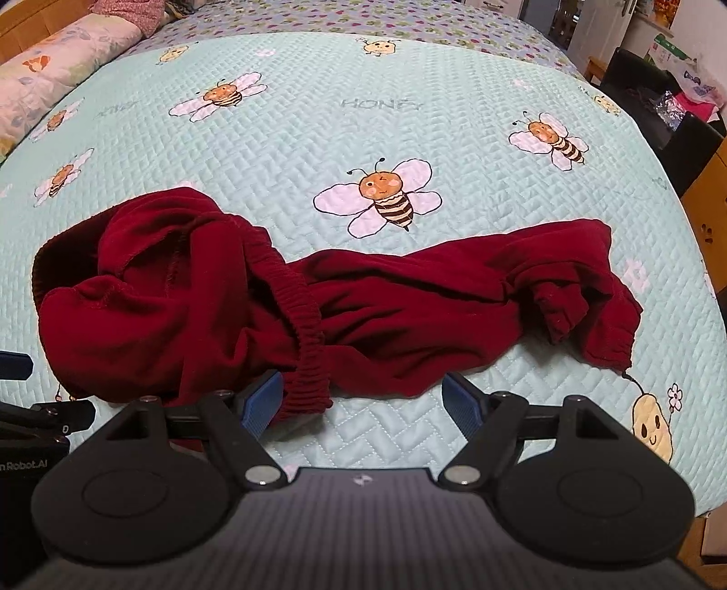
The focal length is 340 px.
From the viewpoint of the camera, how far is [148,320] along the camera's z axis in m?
0.148

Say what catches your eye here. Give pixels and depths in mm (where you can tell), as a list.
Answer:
- pink floral pillow [54, 68]
- trousers [363, 299]: 250 mm
- elastic waistband [304, 336]: 199 mm
- wooden dresser [709, 191]

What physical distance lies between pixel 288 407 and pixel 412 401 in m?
0.096

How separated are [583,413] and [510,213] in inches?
12.85

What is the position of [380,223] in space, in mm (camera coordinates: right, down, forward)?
(12, -77, 336)

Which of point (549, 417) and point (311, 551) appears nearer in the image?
point (311, 551)

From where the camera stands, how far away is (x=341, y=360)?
0.230 meters

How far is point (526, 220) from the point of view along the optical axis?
35.3 cm

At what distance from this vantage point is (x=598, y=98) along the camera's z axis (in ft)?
1.887

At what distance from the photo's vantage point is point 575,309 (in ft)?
0.771

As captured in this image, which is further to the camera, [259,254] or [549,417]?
[259,254]

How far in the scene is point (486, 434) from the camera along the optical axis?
0.237 feet

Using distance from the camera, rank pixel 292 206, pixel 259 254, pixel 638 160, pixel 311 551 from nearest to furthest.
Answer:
pixel 311 551, pixel 259 254, pixel 292 206, pixel 638 160

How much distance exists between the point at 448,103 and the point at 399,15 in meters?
0.636

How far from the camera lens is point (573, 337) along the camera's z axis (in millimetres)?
272

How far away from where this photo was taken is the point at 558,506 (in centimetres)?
4.3

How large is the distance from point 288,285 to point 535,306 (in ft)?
0.677

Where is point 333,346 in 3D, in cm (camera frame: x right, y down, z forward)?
(-2.5, 3.3, 23.0)
